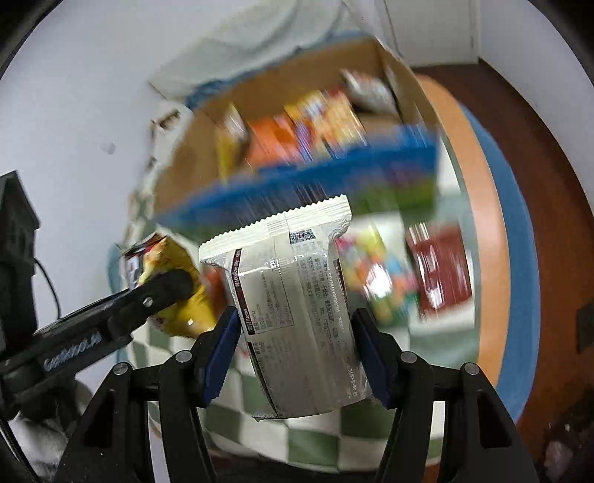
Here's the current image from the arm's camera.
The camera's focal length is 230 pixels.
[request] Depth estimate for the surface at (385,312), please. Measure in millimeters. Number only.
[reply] 223
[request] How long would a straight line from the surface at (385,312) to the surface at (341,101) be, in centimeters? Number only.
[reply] 27.3
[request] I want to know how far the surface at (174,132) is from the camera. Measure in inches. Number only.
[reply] 43.1
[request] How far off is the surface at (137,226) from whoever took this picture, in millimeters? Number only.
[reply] 490
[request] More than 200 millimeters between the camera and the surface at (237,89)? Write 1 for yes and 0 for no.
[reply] 1
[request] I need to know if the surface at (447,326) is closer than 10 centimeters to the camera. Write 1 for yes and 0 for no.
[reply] 0
